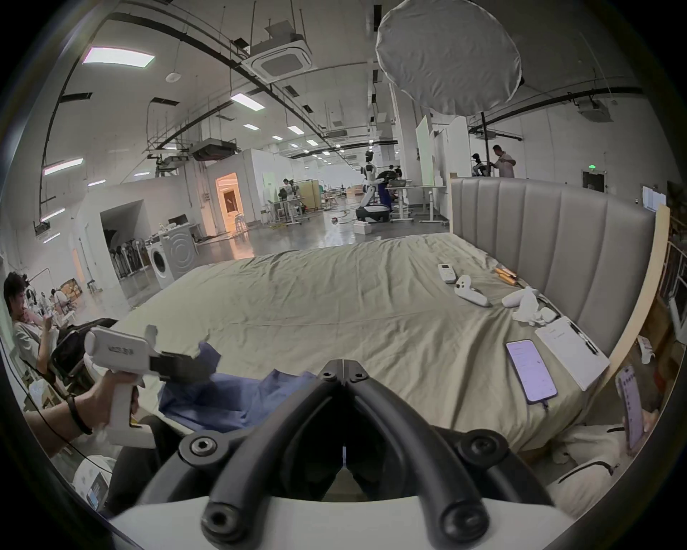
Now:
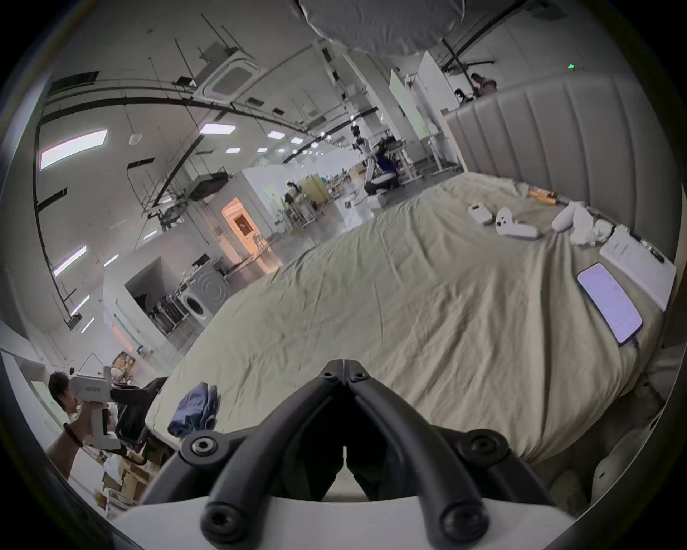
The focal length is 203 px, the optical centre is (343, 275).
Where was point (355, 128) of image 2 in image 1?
[370, 154]
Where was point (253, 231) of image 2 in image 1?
[237, 211]
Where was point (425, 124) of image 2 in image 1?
[433, 174]
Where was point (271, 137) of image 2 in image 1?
[290, 129]
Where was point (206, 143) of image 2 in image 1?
[231, 110]
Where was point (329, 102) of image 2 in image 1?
[357, 119]
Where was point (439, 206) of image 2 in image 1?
[415, 254]
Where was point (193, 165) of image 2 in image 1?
[209, 125]
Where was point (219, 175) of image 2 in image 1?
[228, 145]
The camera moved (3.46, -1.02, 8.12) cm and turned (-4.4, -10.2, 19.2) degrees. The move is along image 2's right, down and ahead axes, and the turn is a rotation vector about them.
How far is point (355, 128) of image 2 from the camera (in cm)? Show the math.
Match in image 1: (370, 154)
Lens distortion: too large to triangulate
Depth by eye ≈ 335.0 cm
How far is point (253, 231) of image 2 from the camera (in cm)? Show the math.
Match in image 1: (237, 211)
Lens distortion: too large to triangulate
Depth by eye ≈ 736.1 cm
